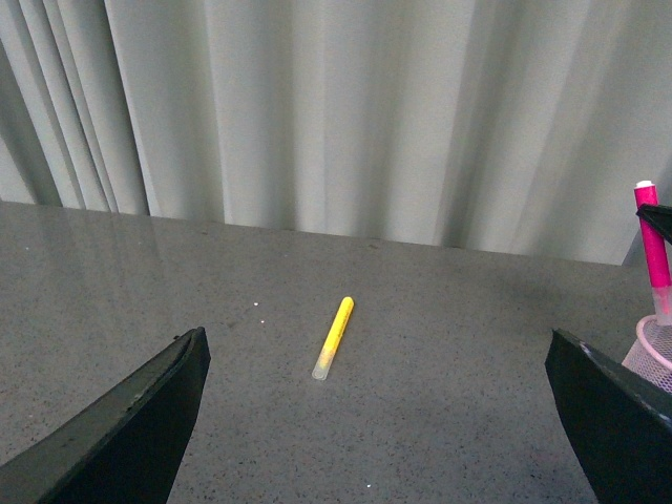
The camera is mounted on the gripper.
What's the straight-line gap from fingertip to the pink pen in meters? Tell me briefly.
0.326 m, roughly.

